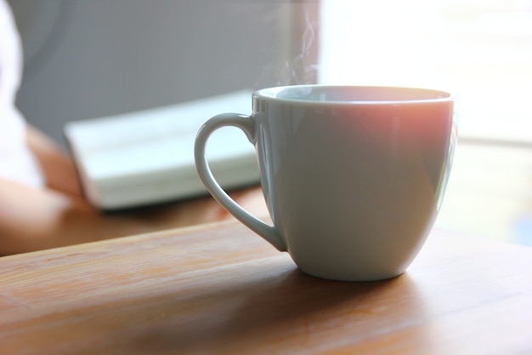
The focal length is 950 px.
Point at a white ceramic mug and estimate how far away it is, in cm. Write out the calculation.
Position in the image: (345, 174)
Edge pixels: (197, 167), (447, 177)
Size in pixels = sqrt((447 - 197)^2 + (177 - 167)^2) = 250 px
Actual size ≈ 11.7 cm
Depth = focal length * actual size / size in pixels = 950 * 11.7 / 250 = 44.5 cm
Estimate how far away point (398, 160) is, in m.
0.432
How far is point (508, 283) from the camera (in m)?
0.457
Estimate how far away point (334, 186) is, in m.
0.438
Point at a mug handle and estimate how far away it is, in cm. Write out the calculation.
Position in the image: (216, 186)
Edge pixels: (211, 118), (279, 249)
Size in pixels = sqrt((279 - 211)^2 + (249 - 118)^2) = 148 px
Actual size ≈ 7.4 cm
Depth = focal length * actual size / size in pixels = 950 * 7.4 / 148 = 47.5 cm
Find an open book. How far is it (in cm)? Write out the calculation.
Position in the image: (159, 153)
Edge pixels: (77, 165), (247, 140)
Size in pixels = sqrt((247 - 77)^2 + (165 - 140)^2) = 172 px
Actual size ≈ 16.4 cm
Depth = focal length * actual size / size in pixels = 950 * 16.4 / 172 = 90.6 cm
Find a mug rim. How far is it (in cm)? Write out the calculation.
Position in the image: (294, 100)
Edge pixels: (253, 93), (455, 98)
Size in pixels = sqrt((455 - 253)^2 + (98 - 93)^2) = 202 px
Actual size ≈ 10.1 cm
Depth = focal length * actual size / size in pixels = 950 * 10.1 / 202 = 47.5 cm
